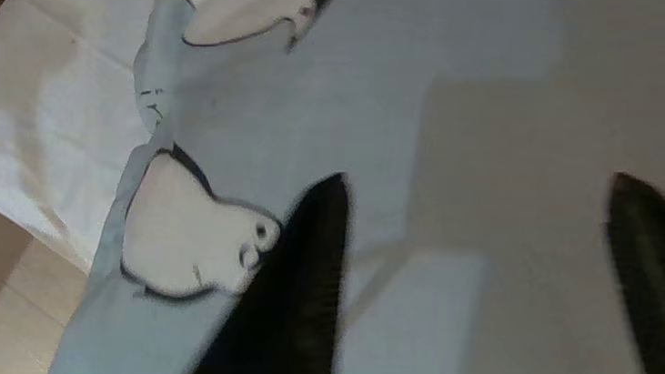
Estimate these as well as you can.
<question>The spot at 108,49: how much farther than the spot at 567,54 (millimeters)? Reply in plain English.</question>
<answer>266 millimeters more distance.</answer>
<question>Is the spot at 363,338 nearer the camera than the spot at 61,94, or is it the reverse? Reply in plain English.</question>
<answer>The spot at 363,338 is closer to the camera.</answer>
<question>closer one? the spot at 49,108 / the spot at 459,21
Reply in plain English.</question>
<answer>the spot at 459,21</answer>
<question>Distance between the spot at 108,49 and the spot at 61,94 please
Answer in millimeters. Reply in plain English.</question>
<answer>Straight line: 53 millimeters.</answer>
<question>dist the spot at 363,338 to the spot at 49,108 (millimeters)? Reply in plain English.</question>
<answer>Roughly 380 millimeters in a straight line.</answer>
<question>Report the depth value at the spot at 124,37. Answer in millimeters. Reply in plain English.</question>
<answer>489 millimeters.</answer>
